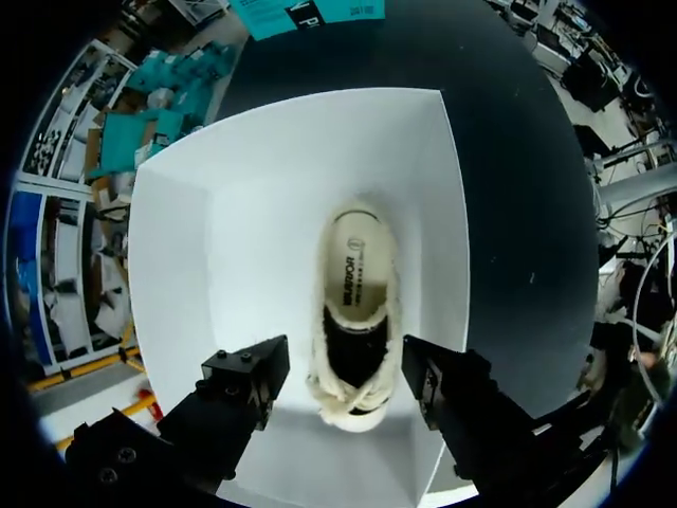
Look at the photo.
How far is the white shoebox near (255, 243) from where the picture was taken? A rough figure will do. about 11 inches
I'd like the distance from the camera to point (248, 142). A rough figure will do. about 7 inches
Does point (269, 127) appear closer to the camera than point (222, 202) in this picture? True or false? true
